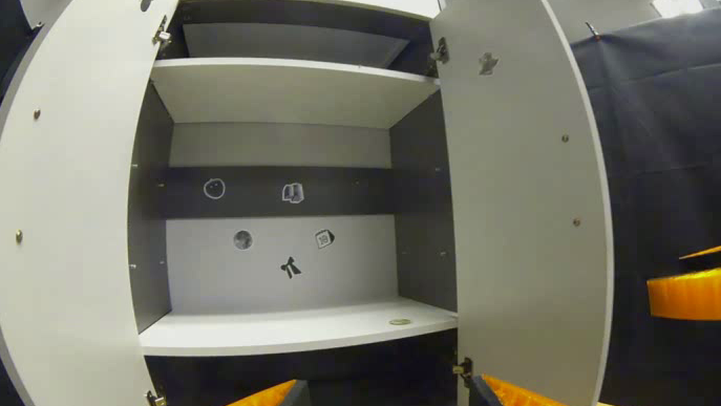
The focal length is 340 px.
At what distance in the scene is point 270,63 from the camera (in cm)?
47.3

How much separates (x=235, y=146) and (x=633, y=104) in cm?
124.2

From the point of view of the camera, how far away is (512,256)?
38.1cm

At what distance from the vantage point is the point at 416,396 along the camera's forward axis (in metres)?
0.542

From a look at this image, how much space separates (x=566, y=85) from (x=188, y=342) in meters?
0.578

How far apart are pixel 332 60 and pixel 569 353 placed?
787 millimetres

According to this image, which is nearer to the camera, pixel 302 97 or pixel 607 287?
pixel 607 287

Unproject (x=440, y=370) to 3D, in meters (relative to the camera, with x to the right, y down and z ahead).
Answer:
(0.141, 0.344, 0.525)

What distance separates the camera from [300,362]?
2.037 feet

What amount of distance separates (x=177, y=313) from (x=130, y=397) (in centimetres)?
31.7

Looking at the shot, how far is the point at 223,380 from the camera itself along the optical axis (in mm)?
564

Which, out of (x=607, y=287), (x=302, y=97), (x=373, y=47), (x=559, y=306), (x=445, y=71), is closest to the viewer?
(x=607, y=287)

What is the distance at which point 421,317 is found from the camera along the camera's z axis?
503 millimetres

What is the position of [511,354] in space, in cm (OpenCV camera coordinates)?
(19.5, 22.1, 36.2)

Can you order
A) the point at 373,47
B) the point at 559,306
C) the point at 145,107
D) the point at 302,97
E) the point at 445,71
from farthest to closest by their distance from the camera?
the point at 373,47 → the point at 302,97 → the point at 445,71 → the point at 145,107 → the point at 559,306

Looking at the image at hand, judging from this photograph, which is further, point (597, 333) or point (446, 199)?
point (446, 199)

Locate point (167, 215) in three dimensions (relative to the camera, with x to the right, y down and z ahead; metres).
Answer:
(-0.394, 0.022, 0.604)

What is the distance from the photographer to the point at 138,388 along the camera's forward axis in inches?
10.65

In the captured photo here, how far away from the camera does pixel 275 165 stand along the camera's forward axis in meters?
0.693

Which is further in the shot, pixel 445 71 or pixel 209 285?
pixel 209 285

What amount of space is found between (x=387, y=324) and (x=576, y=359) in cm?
27.7

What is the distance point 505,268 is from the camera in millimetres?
392

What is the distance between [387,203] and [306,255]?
22.5 cm
